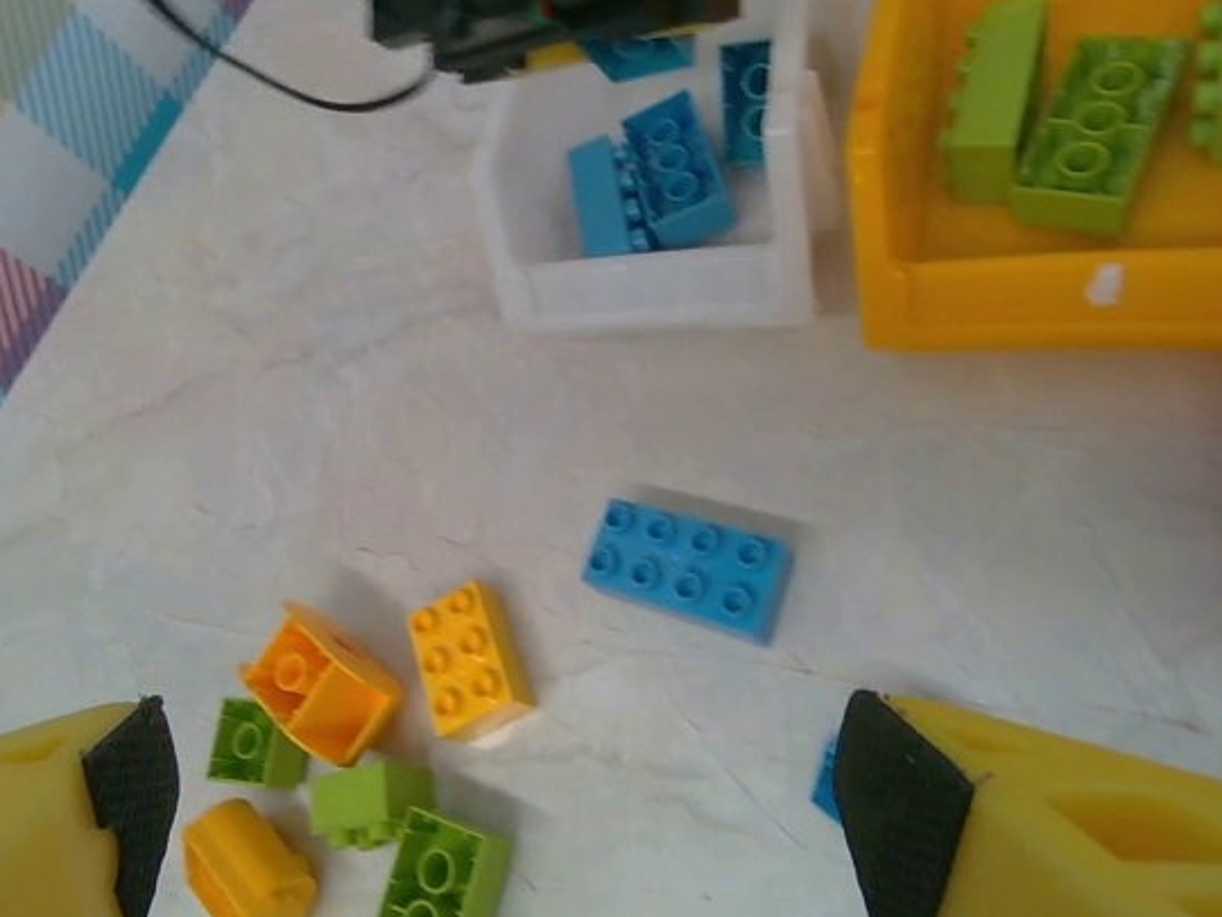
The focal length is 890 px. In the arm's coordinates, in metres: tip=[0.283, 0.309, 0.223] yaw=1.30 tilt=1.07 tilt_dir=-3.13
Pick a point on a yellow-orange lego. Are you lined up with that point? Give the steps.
Yellow-orange lego: at (478, 689)
Spot straight below the gripper: (839, 866)
Error right in the image ~ -0.107 m
Error up in the image ~ 0.059 m
Image right, in the arm's axes = (cos(yaw), sin(yaw)) = (cos(1.30), sin(1.30)) = (0.267, 0.964)
Image up, in the arm's axes = (-sin(yaw), cos(yaw)) = (-0.964, 0.267)
Move = error right * image right + error up * image up = -0.107 * (0.267, 0.964) + 0.059 * (-0.964, 0.267) = (-0.085, -0.087) m
Target = tip + move = (0.283, 0.309) + (-0.085, -0.087) = (0.198, 0.222) m
Length of the move = sqrt((-0.085)**2 + (-0.087)**2) = 0.122 m
Lined up (within 0.02 m)? 0.122 >= 0.02, so no
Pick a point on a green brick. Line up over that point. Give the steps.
Green brick: at (360, 802)
Spot straight below the gripper: (839, 866)
Error right in the image ~ -0.145 m
Error up in the image ~ 0.023 m
Image right, in the arm's axes = (cos(yaw), sin(yaw)) = (cos(1.30), sin(1.30)) = (0.267, 0.964)
Image up, in the arm's axes = (-sin(yaw), cos(yaw)) = (-0.964, 0.267)
Move = error right * image right + error up * image up = -0.145 * (0.267, 0.964) + 0.023 * (-0.964, 0.267) = (-0.061, -0.134) m
Target = tip + move = (0.283, 0.309) + (-0.061, -0.134) = (0.222, 0.175) m
Length of the move = sqrt((-0.061)**2 + (-0.134)**2) = 0.147 m
Lined up before moving (within 0.02 m)? 0.147 >= 0.02, so no
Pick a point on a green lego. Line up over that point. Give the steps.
Green lego: at (1085, 157)
Spot straight below the gripper: (839, 866)
Error right in the image ~ 0.121 m
Error up in the image ~ 0.200 m
Image right, in the arm's axes = (cos(yaw), sin(yaw)) = (cos(1.30), sin(1.30)) = (0.267, 0.964)
Image up, in the arm's axes = (-sin(yaw), cos(yaw)) = (-0.964, 0.267)
Move = error right * image right + error up * image up = 0.121 * (0.267, 0.964) + 0.200 * (-0.964, 0.267) = (-0.160, 0.170) m
Target = tip + move = (0.283, 0.309) + (-0.160, 0.170) = (0.123, 0.479) m
Length of the move = sqrt((-0.160)**2 + 0.170**2) = 0.233 m
Lined up before moving (within 0.02 m)? 0.233 >= 0.02, so no
